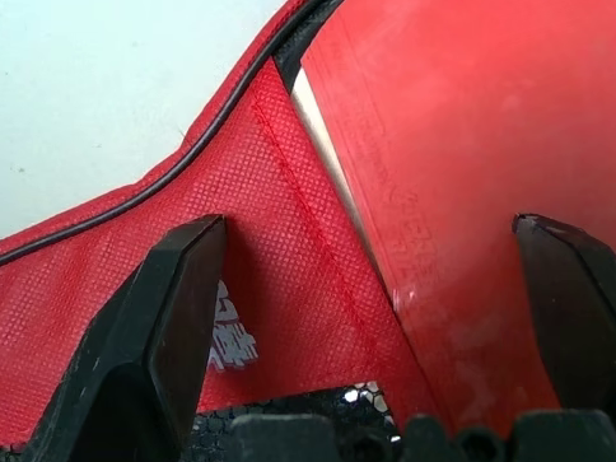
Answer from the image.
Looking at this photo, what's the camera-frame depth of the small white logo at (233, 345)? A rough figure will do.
About 13 cm
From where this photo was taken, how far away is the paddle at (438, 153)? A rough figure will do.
About 12 cm
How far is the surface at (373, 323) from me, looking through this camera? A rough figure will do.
About 12 cm
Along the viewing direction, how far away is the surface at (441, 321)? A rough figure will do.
About 12 cm
